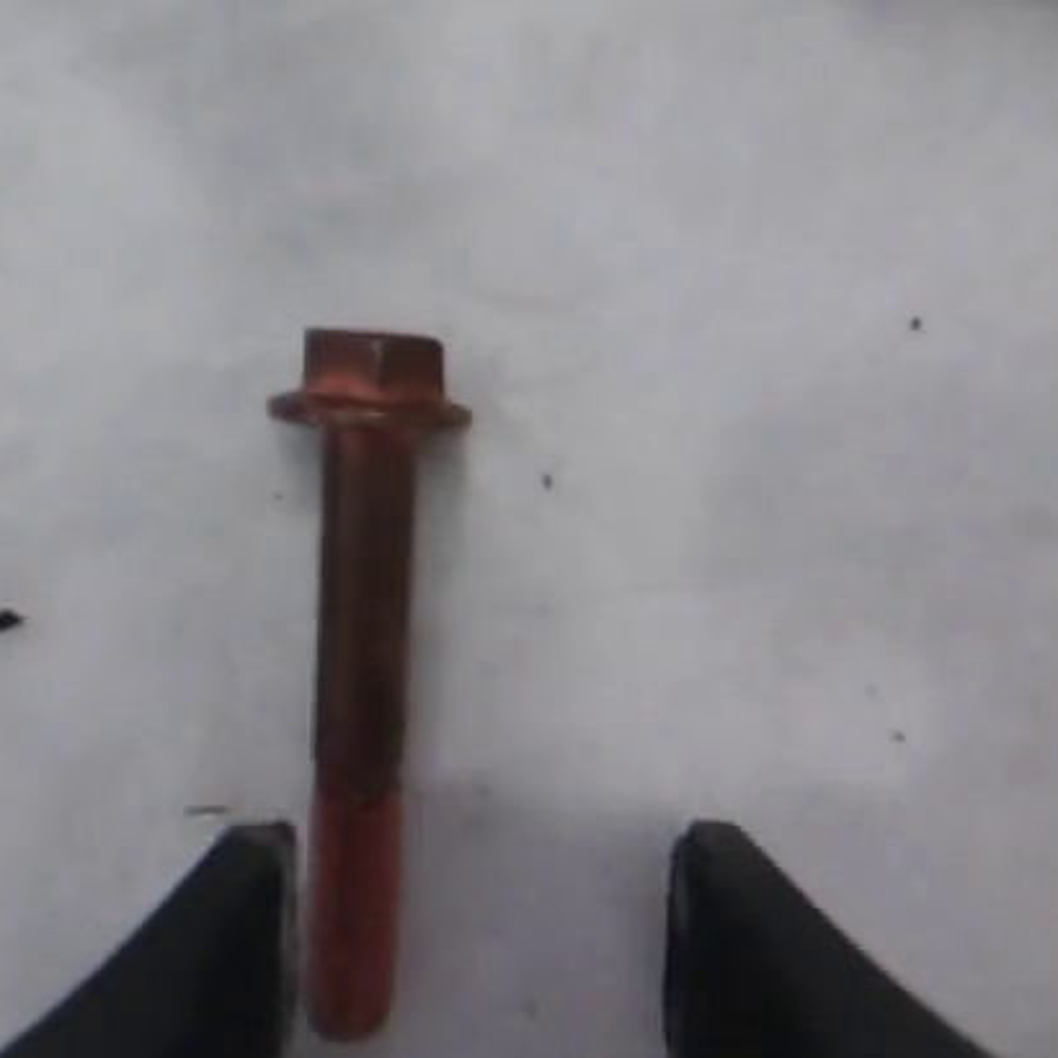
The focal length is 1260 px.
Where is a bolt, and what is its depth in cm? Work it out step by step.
Pixel: (362, 672)
Opposite edges: (369, 331), (369, 1033)
Size in pixels = 1033 − 331 = 702 px
Real size ≈ 7.3 cm
Distance = focal length × real size ÷ size in pixels = 1260 × 7.3 ÷ 702 = 13.1 cm
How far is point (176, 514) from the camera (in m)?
0.13
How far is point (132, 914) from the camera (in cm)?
13.7
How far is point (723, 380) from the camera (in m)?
0.13
